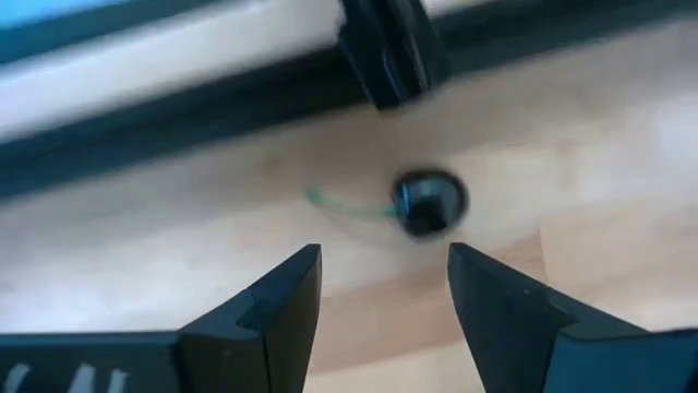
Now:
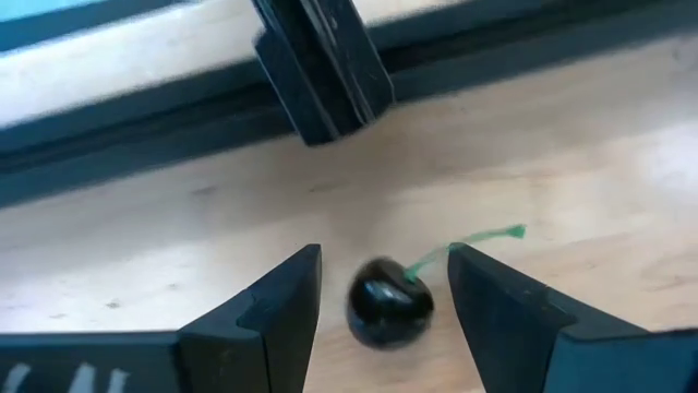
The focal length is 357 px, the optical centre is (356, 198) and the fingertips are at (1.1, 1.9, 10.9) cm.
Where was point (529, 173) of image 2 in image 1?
[555, 141]
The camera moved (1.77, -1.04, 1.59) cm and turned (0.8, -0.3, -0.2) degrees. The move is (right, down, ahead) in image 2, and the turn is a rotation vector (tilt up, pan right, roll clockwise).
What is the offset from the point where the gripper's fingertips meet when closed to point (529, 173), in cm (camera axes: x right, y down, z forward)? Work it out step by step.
Same point in image 1: (555, 141)
Lens distortion: small
Corrected for the turn = (555, 141) rotated by (-0.8, 0.3, 0.2) degrees = (557, 147)
Parallax in x = 557 - 529 = 28 px
Pixels from centre = 557 - 356 = 201 px
Depth = (focal length * move right - pixels from centre * move ahead) / parallax = (357 * 1.77 - 201 * 1.59) / 28 = (631.89 - 319.59) / 28 = 312.3 / 28 = 11.2 cm
Right of the camera = (x - centre x) * depth / focal length = (529 - 356) * 11.2 / 357 = 5.4 cm
Down from the camera = (y - centre y) * depth / focal length = (173 - 198) * 11.2 / 357 = -0.8 cm
From the fingertips = (right, down, depth) - fingertips = (5.4, -0.8, 11.2) - (1.1, 1.9, 10.9) = (4.3, -2.7, 0.3) cm
Would the fingertips close on that exact spot? no
